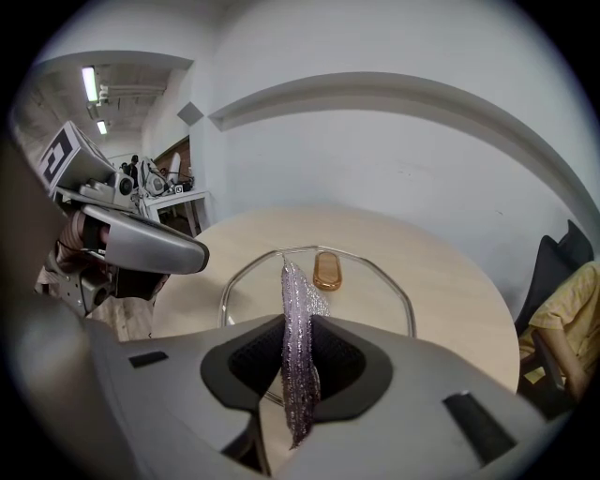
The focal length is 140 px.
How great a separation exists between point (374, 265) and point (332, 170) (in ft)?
2.363

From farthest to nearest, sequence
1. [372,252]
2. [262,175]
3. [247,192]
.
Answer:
1. [247,192]
2. [262,175]
3. [372,252]

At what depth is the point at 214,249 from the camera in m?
0.313

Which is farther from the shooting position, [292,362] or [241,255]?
[241,255]

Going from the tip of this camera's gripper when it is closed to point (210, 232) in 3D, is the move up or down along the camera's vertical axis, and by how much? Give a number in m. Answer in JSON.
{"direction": "up", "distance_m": 0.081}

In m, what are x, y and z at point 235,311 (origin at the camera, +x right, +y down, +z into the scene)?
(-0.094, 0.100, 0.177)

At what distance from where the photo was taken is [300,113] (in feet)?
2.406

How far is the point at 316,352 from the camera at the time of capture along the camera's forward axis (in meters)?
0.086

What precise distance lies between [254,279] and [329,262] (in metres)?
0.140

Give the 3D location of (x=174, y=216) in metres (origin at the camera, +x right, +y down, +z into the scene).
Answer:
(-2.905, -0.570, 2.545)

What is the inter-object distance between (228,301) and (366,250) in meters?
0.345

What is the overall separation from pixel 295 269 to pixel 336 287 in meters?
0.062

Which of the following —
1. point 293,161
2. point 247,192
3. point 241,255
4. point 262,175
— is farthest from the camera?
point 247,192

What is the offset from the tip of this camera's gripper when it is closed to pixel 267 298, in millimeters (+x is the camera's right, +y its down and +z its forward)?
(-47, 37, 100)

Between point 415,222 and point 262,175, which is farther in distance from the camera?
point 262,175

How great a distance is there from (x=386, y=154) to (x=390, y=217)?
36.2 cm

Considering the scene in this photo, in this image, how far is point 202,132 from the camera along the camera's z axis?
3.218 feet

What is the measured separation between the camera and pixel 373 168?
27.85 inches

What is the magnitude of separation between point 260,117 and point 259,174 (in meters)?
0.463

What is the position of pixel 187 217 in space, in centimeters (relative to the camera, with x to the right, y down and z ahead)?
(-163.7, -33.1, 168.3)

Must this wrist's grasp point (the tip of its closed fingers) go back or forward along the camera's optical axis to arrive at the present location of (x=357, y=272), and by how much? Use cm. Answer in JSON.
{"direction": "forward", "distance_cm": 17.8}

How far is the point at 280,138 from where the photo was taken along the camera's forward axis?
0.871 metres

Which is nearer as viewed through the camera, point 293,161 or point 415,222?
point 415,222

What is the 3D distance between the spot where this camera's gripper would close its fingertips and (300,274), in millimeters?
27

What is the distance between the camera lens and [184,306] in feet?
0.548

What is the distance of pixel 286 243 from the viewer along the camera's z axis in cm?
37.2

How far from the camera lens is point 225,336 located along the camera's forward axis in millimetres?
62
